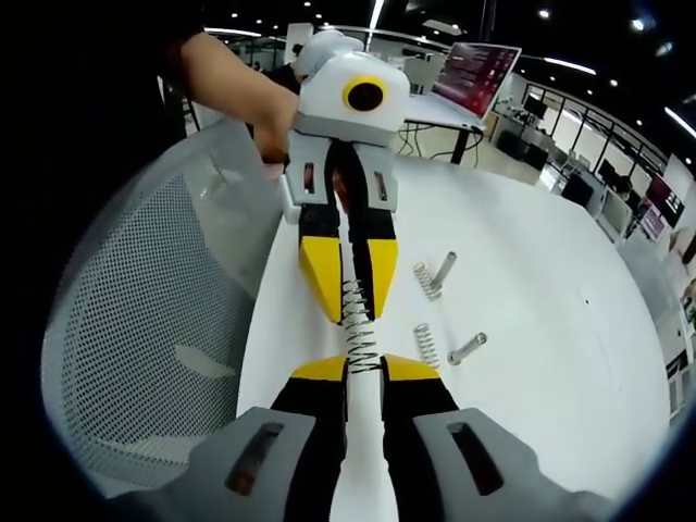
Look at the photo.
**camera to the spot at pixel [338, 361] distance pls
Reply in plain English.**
Approximately 10.4 centimeters.

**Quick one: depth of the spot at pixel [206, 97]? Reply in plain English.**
18.5 centimeters.

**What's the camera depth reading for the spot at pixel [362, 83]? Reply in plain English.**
About 11.0 centimeters from the camera.

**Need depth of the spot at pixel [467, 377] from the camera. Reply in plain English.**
Estimated at 20.5 centimeters.

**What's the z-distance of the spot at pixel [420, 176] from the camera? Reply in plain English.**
Roughly 50.6 centimeters.

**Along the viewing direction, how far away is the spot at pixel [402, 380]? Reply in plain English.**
Roughly 8.5 centimeters from the viewpoint.

